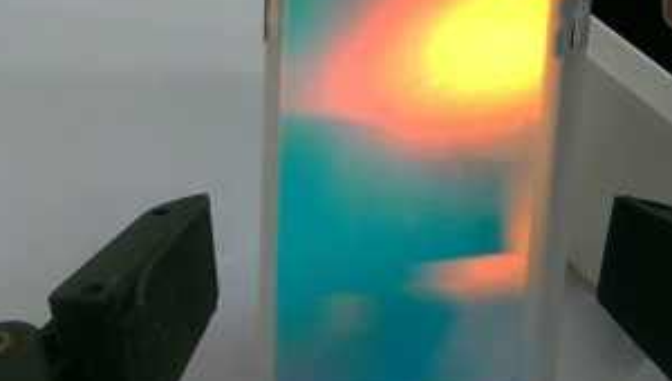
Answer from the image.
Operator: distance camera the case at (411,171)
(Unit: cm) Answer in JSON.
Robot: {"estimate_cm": 10.7}
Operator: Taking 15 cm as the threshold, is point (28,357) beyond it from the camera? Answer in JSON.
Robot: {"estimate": false}
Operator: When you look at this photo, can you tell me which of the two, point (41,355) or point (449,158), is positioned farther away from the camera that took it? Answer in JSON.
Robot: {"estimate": "point (449,158)"}
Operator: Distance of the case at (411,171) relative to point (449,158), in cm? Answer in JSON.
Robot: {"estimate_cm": 0.9}
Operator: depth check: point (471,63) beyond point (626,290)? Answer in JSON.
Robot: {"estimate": true}
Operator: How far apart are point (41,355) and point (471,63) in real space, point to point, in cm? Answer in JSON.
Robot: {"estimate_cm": 9.6}
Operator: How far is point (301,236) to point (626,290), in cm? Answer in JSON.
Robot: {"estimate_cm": 6.5}
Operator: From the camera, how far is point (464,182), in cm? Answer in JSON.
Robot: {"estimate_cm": 10.6}
